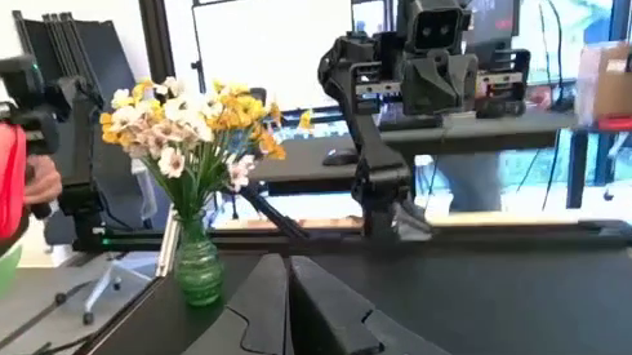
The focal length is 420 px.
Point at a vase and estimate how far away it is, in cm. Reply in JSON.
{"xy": [197, 273], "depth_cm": 60.6}
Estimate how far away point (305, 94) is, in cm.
347.1
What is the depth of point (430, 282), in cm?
60.8
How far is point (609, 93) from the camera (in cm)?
197.7
